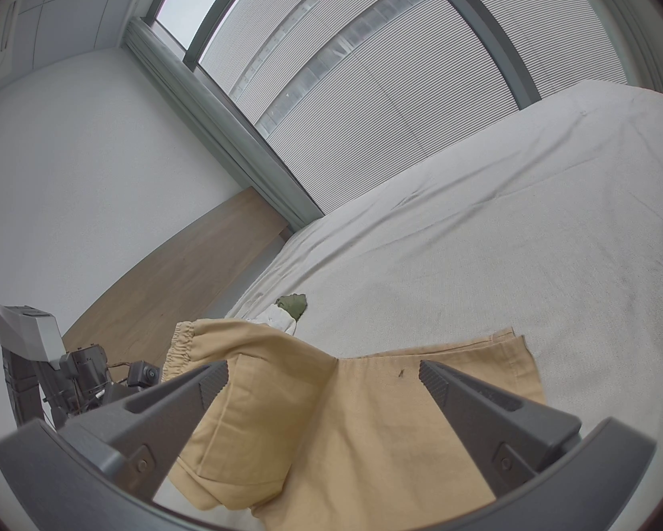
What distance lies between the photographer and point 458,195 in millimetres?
418

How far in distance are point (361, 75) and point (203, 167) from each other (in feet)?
3.682

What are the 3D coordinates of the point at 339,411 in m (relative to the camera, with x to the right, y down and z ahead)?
(0.011, 0.172, 0.216)

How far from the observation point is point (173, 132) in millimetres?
1037

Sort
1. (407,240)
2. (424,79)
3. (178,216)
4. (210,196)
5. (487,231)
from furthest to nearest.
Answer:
(210,196) → (178,216) → (424,79) → (407,240) → (487,231)

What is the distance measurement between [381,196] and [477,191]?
477 mm

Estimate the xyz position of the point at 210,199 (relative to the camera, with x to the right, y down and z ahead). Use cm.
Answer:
(-76.4, -41.4, 115.0)

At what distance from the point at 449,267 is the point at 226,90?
1.693 metres

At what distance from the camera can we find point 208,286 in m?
0.944

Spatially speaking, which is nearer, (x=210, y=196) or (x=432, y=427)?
(x=432, y=427)

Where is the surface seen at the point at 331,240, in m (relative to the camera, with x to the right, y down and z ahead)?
(-0.002, -0.097, 0.788)

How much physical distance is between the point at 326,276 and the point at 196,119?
1.461m

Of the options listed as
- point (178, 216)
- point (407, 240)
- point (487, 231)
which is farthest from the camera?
point (178, 216)

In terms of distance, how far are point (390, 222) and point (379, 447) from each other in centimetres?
50.2

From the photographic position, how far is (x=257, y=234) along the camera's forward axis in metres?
1.252

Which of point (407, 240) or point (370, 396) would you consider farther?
point (407, 240)

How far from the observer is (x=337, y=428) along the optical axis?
20.0 centimetres

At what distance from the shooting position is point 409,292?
315 millimetres

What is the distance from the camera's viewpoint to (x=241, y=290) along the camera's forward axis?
3.571ft

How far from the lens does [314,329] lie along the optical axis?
411 millimetres

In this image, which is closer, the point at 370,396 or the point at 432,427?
the point at 432,427

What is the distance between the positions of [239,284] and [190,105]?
4.165 feet

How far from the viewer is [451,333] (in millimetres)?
216
